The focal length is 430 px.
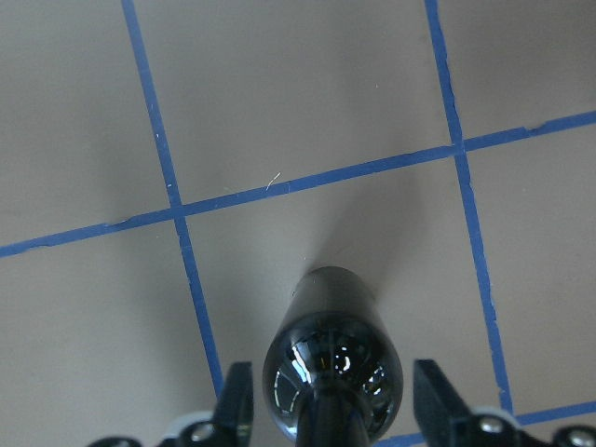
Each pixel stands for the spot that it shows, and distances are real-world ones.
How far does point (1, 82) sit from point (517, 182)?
449mm

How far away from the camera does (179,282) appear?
379mm

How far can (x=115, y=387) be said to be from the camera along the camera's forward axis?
1.285 ft

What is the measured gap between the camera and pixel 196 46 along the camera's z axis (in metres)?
0.360

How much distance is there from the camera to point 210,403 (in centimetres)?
38.7

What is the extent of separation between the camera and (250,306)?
1.236 feet

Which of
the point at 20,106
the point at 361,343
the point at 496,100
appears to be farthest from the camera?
the point at 20,106

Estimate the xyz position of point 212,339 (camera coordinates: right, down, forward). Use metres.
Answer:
(-0.081, 0.106, 0.381)

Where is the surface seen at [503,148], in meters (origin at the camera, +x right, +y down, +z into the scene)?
(0.163, -0.059, 0.351)

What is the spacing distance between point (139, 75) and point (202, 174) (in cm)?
9.9

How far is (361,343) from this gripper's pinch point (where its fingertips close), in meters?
0.054

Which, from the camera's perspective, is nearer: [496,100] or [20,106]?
[496,100]

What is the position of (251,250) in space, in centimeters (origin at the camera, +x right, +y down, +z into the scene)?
(-4.5, 2.6, 37.2)

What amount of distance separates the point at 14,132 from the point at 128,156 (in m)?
0.105

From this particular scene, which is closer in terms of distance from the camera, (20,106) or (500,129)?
(500,129)

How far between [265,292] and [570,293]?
0.841 feet

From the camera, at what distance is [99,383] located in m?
0.392

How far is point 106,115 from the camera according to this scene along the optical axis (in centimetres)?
37.0

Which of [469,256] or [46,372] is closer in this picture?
[469,256]

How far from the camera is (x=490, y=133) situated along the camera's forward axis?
35.1 centimetres

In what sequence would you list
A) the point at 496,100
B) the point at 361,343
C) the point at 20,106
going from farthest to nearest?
the point at 20,106, the point at 496,100, the point at 361,343

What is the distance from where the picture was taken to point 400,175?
0.358 metres

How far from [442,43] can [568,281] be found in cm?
22.3

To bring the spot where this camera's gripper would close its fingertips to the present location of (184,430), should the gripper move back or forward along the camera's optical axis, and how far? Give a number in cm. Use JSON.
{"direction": "back", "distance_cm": 4.9}

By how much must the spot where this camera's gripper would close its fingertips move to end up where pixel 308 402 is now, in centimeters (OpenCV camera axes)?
(-0.9, 1.9, 2.6)

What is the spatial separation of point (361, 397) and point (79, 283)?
0.975 ft

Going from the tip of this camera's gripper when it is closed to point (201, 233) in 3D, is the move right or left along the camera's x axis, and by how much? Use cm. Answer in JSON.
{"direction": "left", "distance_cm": 9.9}
